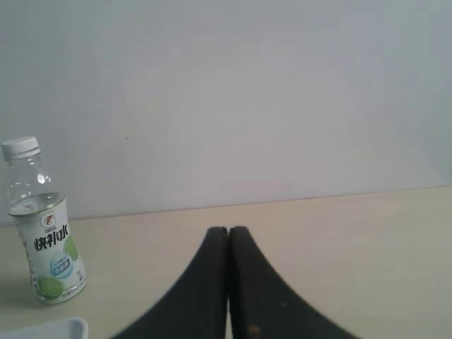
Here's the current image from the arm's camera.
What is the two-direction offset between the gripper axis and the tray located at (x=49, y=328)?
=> left by 21.1 cm, down by 26.9 cm
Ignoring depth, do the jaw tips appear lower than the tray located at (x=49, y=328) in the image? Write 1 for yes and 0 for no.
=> 0
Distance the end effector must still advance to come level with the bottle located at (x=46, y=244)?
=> about 28.7 cm
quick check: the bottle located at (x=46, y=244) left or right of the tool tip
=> left
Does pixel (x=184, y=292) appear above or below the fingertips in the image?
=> below
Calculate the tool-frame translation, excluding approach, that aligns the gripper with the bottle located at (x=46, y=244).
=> left by 22.8 cm, down by 18.9 cm
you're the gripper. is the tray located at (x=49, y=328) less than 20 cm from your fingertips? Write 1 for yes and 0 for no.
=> 0
